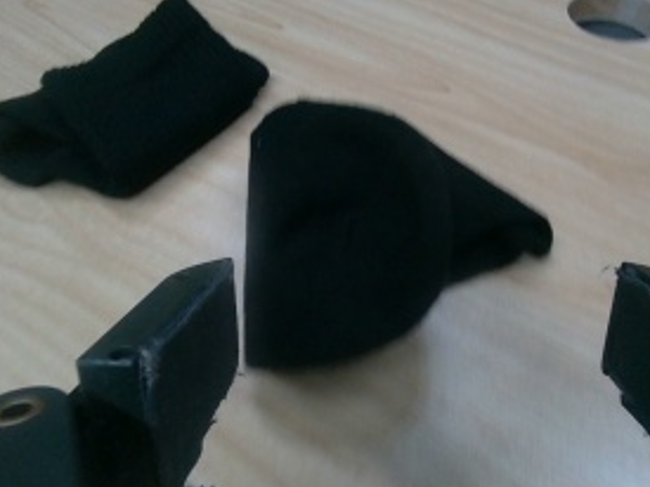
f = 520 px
### How long is the folded sock located at (126,112) in actual size?
End to end, the folded sock located at (126,112) spans about 10.5 cm.

